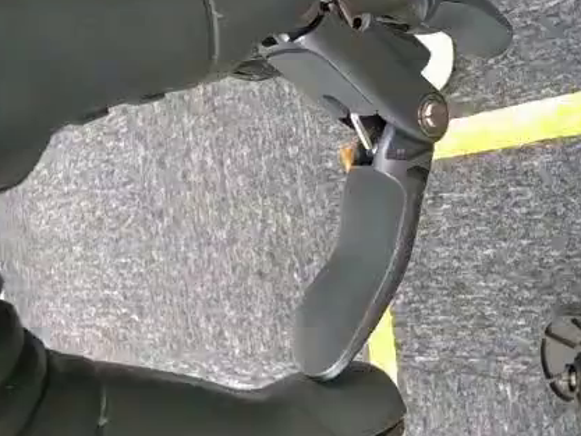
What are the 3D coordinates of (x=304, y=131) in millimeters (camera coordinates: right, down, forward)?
(23, -126, 886)

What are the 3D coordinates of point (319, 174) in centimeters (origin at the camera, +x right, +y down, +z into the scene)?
(4.5, -6.2, 87.2)

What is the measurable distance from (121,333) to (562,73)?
0.98 meters

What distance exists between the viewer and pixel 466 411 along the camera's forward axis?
27.76 inches

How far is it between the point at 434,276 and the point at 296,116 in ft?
1.06

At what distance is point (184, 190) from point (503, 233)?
0.61 m

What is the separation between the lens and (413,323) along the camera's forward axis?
29.55 inches

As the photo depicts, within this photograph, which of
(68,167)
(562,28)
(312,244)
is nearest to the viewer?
(562,28)

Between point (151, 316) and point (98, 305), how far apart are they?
7.19 inches

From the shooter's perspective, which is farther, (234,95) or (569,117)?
(234,95)

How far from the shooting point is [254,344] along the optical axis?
996mm

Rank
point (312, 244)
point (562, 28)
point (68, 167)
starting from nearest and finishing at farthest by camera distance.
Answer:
point (562, 28) → point (312, 244) → point (68, 167)

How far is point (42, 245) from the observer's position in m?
1.47

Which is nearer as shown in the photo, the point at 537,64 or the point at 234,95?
the point at 537,64

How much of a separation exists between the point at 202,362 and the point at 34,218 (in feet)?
2.08

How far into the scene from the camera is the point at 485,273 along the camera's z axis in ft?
2.21

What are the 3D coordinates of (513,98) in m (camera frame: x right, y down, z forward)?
(0.246, -0.133, 0.635)

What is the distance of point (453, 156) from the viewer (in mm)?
693

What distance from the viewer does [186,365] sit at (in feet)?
3.71

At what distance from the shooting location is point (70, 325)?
55.24 inches

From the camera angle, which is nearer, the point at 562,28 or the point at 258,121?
the point at 562,28

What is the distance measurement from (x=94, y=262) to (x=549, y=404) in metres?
0.97

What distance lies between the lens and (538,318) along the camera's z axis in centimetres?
63.1
